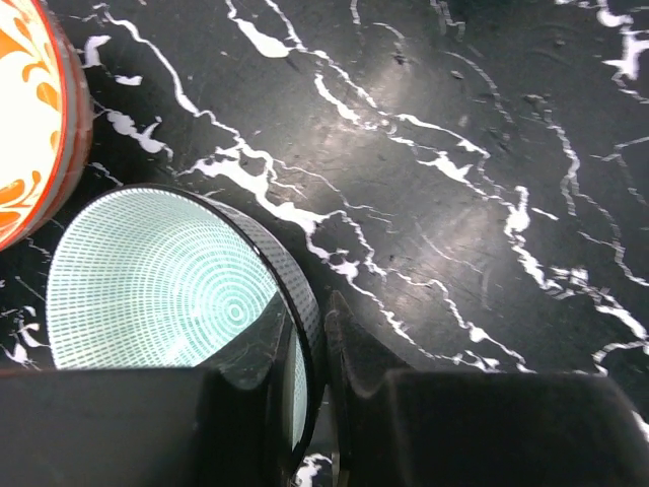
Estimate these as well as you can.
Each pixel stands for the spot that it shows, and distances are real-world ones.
- Euclidean distance the spot at pixel (243, 440) to the spot at pixel (133, 277): 12.8 centimeters
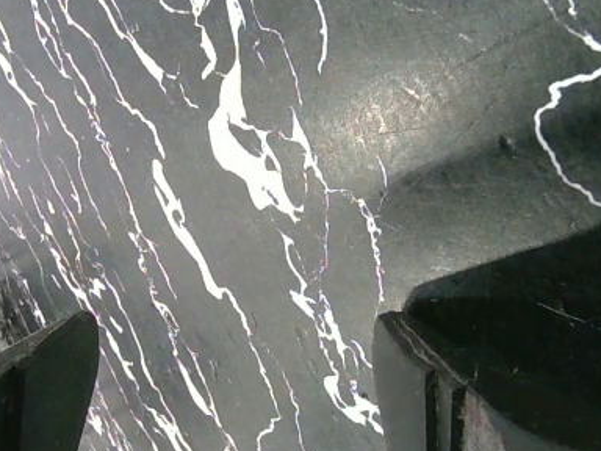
- Euclidean distance the spot at pixel (346, 254) to the spot at pixel (255, 157): 3.7 centimeters
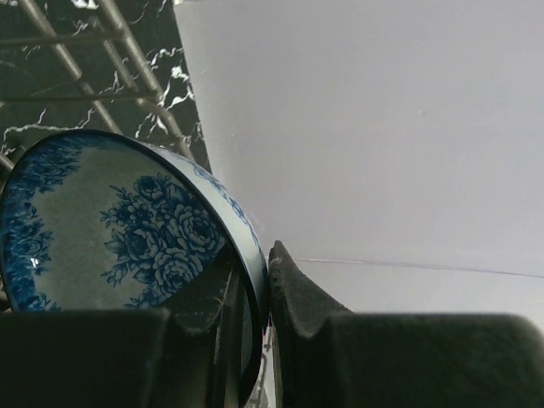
- Euclidean distance the spot at pixel (32, 177) to the spot at pixel (447, 276): 53.5 centimeters
